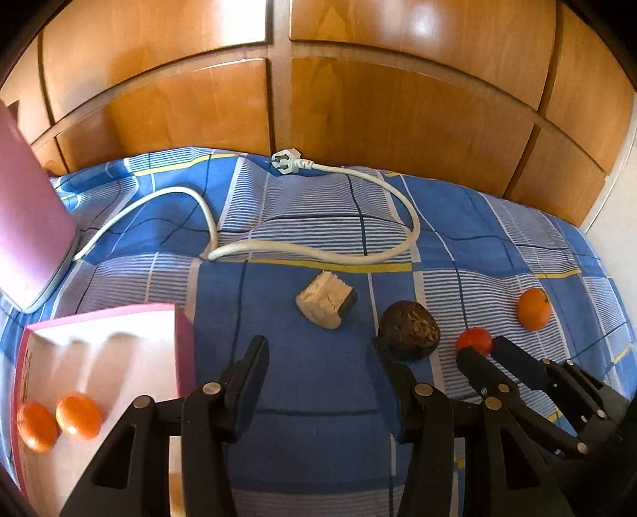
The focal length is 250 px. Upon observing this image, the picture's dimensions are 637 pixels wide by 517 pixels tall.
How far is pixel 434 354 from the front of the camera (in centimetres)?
15.2

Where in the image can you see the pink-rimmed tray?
(100,312)

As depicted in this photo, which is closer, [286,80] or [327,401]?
[327,401]

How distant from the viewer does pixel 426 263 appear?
188mm

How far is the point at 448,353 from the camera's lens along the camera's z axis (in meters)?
0.152

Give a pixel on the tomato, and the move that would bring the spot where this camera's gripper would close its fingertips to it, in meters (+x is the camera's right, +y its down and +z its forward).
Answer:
(474, 338), offset (0.109, 0.007, 0.009)

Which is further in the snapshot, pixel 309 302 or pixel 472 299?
pixel 472 299

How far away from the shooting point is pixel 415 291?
0.592 feet

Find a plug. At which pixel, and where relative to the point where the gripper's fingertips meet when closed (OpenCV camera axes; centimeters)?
(319,251), offset (0.2, -5.2, 3.1)

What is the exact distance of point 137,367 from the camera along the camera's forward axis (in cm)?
12.4

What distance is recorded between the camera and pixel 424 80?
19.7 cm

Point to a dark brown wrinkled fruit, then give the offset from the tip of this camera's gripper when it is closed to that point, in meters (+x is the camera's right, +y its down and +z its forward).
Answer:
[409,330], offset (0.058, -0.002, 0.011)

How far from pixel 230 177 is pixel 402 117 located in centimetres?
21.7

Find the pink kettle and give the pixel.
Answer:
(28, 231)

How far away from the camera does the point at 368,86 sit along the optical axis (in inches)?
8.34

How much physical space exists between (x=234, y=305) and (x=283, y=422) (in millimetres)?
82

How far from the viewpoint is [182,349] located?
118mm

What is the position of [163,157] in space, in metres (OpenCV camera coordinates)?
(-0.198, -0.156, 0.243)

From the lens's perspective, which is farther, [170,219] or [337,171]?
[337,171]

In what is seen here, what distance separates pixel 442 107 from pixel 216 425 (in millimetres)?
359

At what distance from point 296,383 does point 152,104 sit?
0.343 meters

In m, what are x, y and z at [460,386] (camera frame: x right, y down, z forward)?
(0.100, 0.076, 0.137)
